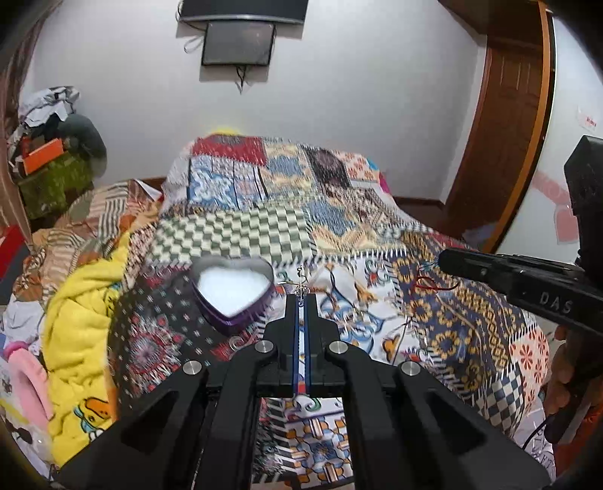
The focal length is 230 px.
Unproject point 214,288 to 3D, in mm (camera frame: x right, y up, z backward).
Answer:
(-102, -53, -250)

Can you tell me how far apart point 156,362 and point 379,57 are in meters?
1.838

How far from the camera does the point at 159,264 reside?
27.1 cm

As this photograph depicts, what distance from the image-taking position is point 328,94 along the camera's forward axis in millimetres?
1287

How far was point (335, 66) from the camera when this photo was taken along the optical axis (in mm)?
1166

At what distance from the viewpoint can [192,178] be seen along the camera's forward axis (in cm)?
51.9

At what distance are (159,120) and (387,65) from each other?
5.144 ft

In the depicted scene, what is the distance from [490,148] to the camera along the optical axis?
1.387 meters

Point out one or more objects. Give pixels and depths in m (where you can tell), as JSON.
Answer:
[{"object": "patchwork quilt", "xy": [242, 230], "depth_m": 0.351}, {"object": "yellow blanket", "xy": [83, 302]}, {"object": "small silver earring", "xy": [299, 286]}, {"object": "dark screen", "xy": [236, 42]}, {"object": "wooden door", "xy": [502, 132]}, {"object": "purple heart-shaped tin", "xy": [231, 286], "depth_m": 0.257}]

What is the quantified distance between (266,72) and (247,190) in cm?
101.4

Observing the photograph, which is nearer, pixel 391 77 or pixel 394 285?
pixel 394 285

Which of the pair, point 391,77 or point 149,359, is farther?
point 391,77

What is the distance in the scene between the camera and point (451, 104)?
147.2 centimetres

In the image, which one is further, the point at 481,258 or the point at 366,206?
the point at 366,206

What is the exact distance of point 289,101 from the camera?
49.74 inches

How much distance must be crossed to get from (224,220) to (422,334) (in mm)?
343

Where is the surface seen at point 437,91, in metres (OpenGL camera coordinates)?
(1.121, 1.261, -1.379)

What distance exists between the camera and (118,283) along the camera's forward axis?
313mm
